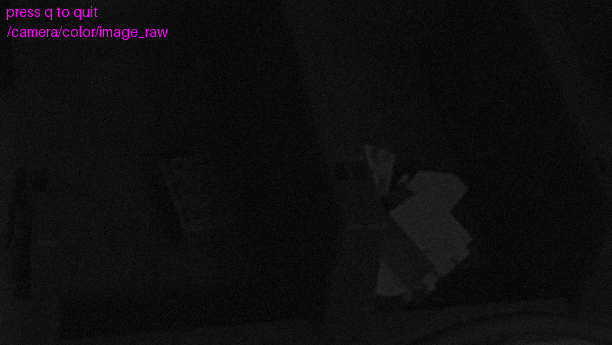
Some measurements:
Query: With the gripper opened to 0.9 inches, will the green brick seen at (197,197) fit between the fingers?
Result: no
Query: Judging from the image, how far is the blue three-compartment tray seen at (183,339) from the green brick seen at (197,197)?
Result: 4.2 inches
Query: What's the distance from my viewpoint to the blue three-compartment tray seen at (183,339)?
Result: 17.2 inches
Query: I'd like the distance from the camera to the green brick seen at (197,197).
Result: 20.4 inches
